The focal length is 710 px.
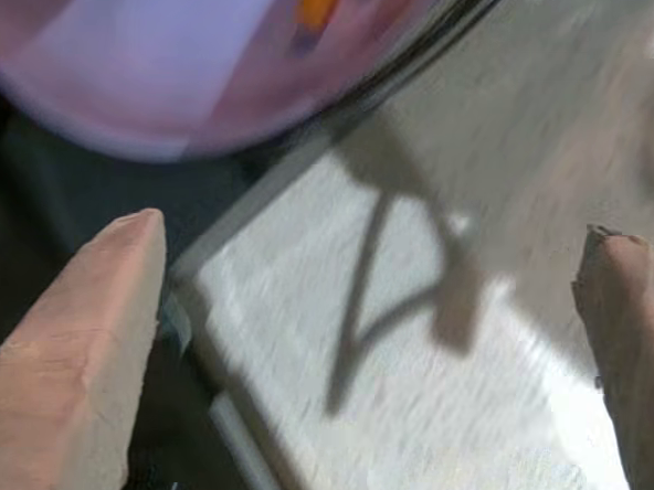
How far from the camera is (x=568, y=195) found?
21.6cm

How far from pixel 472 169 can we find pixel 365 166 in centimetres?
3.8

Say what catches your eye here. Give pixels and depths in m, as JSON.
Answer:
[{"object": "plate", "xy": [192, 48], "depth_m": 0.199}]

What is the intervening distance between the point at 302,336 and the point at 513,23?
132 mm

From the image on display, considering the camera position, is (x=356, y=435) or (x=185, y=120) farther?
(x=356, y=435)

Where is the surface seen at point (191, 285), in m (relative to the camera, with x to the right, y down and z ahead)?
(-0.056, 0.017, 0.291)

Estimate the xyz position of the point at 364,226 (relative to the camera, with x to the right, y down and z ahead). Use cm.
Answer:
(1.3, -0.6, 25.1)

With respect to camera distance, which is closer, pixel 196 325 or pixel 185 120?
pixel 185 120

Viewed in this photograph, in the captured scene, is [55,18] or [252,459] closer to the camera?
[55,18]

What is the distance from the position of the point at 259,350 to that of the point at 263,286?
0.03 m

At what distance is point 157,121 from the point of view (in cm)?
19.0

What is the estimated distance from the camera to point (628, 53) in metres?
0.20

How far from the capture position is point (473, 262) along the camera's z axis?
0.769ft

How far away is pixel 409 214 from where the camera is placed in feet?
0.79

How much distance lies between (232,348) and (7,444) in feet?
0.70

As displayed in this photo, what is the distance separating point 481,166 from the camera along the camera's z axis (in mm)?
227

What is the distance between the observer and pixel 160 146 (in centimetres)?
18.6

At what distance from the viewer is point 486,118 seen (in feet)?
0.73
